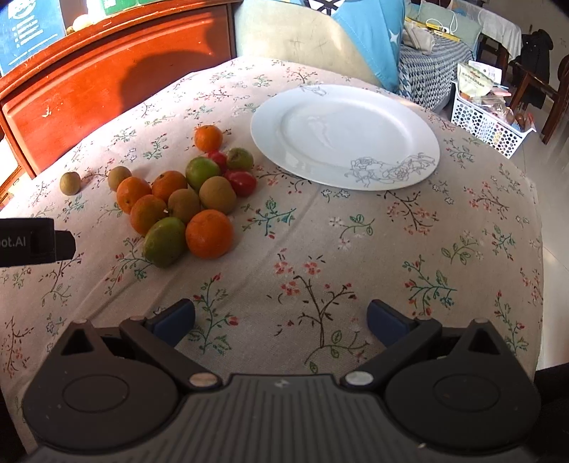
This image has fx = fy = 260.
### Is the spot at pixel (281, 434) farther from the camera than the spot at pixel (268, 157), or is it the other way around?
the spot at pixel (268, 157)

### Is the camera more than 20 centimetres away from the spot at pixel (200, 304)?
no

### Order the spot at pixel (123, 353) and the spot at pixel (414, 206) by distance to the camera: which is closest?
the spot at pixel (123, 353)

